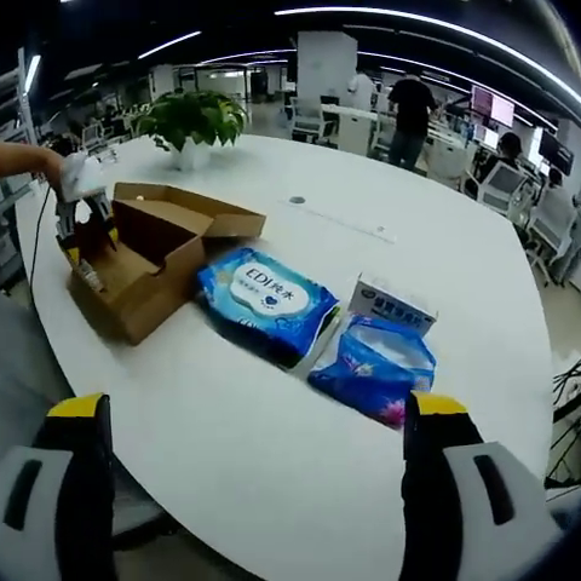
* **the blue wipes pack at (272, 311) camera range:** 30.7 cm
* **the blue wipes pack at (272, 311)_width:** 12.4 cm
